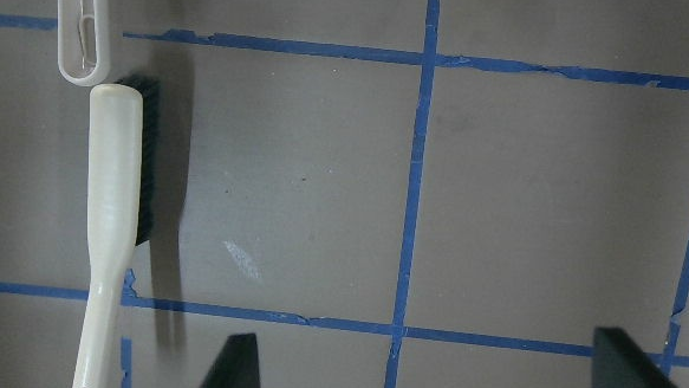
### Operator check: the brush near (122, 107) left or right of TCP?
left

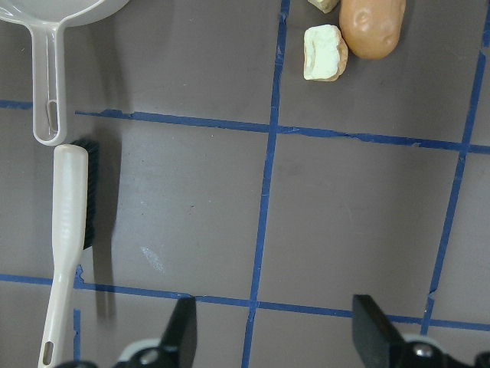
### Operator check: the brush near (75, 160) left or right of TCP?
left

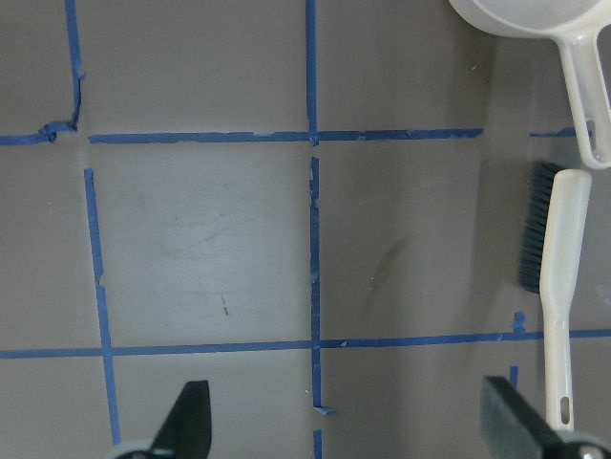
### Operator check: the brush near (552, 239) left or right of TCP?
right

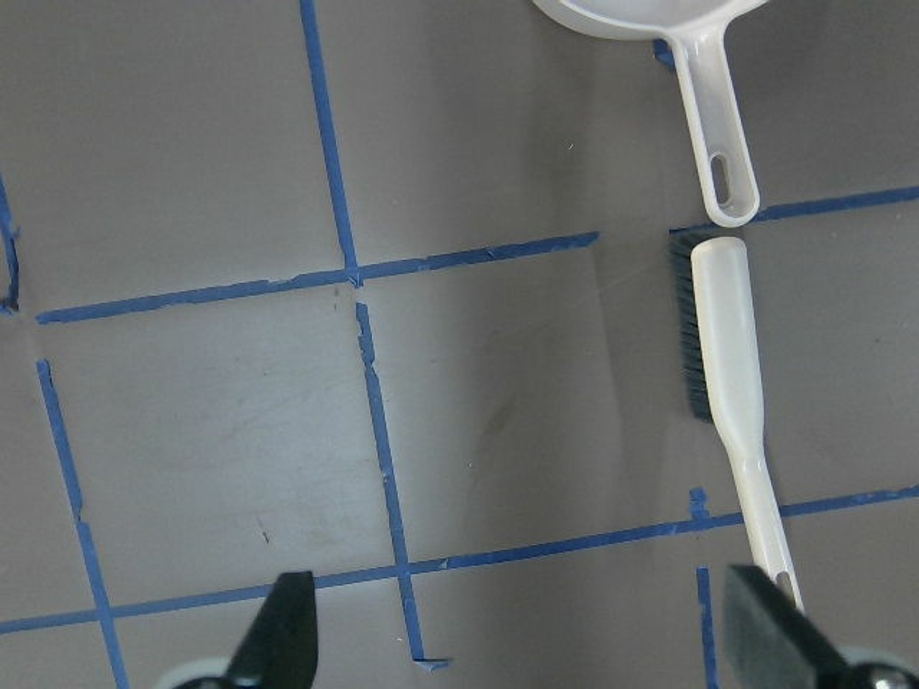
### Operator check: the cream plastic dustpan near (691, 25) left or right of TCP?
right

